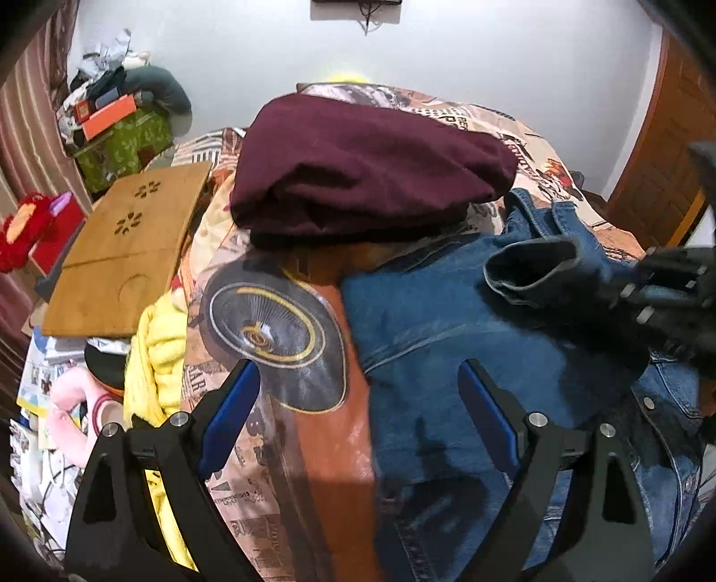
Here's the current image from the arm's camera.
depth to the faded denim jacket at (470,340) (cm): 20.1
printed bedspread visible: Yes.
